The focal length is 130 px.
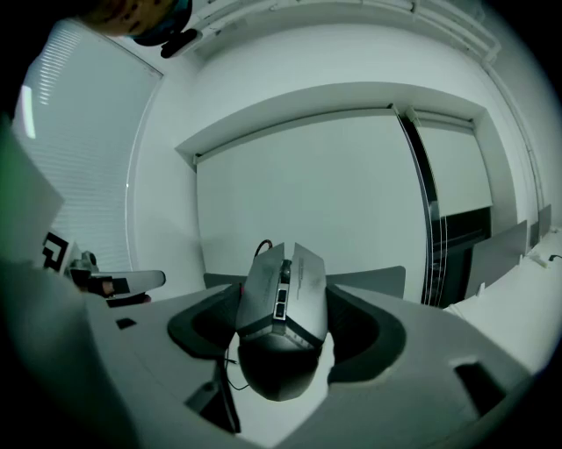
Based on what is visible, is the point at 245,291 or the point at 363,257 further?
the point at 363,257

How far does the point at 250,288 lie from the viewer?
3.95 inches

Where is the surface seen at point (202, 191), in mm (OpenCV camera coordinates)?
(-512, -195, 775)

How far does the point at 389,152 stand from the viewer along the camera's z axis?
47.9 centimetres

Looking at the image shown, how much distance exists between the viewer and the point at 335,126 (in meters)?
0.55

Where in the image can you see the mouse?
[285,299]

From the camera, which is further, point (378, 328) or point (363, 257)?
point (363, 257)

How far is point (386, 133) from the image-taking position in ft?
1.56

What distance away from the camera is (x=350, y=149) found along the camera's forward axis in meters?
0.53

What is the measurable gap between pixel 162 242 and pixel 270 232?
1.963 feet

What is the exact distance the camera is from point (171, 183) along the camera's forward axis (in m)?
0.66

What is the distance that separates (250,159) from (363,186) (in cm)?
58.6

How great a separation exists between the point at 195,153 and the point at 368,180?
3.550 ft

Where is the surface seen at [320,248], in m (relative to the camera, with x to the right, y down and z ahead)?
(0.174, 0.122, 0.573)

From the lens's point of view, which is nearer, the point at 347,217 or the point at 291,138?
the point at 347,217

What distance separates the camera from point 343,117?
21.11 inches

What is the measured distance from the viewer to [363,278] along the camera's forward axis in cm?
34.9

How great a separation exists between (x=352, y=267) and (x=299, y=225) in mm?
310
